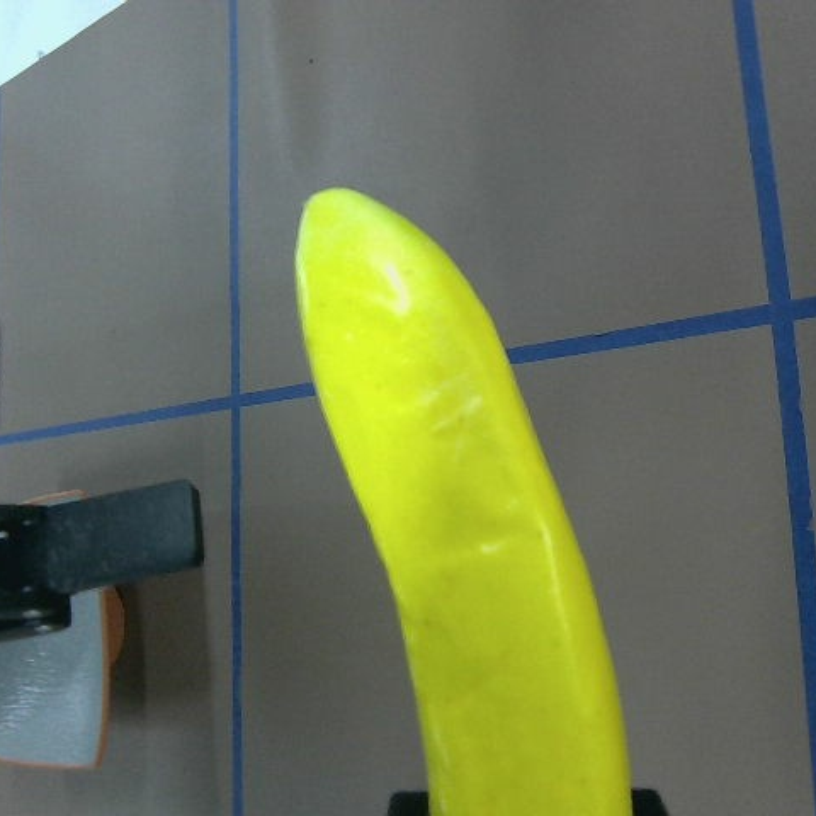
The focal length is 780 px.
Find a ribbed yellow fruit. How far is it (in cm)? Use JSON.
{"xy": [415, 383], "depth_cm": 14.1}
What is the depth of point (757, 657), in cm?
37.8
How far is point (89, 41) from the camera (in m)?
0.769
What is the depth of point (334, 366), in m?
0.151
